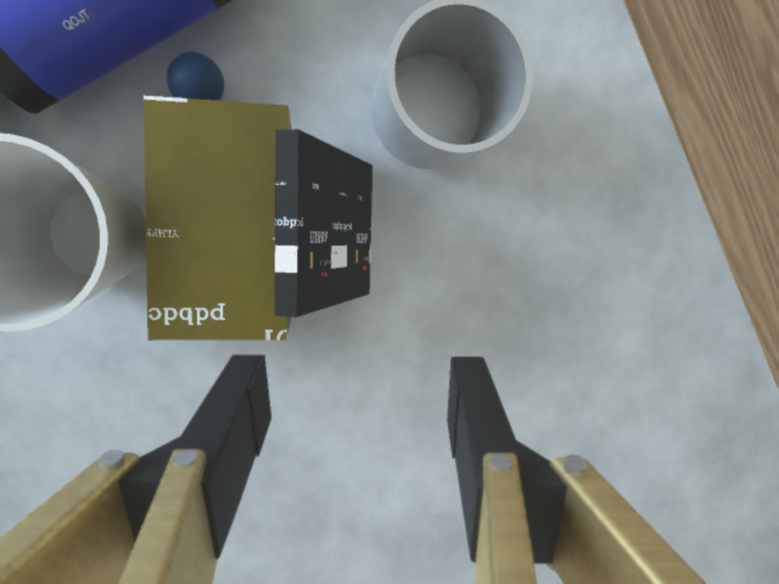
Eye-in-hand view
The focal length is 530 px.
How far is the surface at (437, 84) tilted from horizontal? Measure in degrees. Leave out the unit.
0
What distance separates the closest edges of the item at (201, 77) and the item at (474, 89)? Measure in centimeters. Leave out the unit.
9
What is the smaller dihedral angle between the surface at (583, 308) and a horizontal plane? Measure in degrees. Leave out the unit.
0
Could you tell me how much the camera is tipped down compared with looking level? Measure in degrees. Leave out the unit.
80
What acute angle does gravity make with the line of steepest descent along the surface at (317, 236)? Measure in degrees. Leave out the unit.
24
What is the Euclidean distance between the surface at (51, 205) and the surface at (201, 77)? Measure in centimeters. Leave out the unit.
11
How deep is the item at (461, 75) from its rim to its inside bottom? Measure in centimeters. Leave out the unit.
7
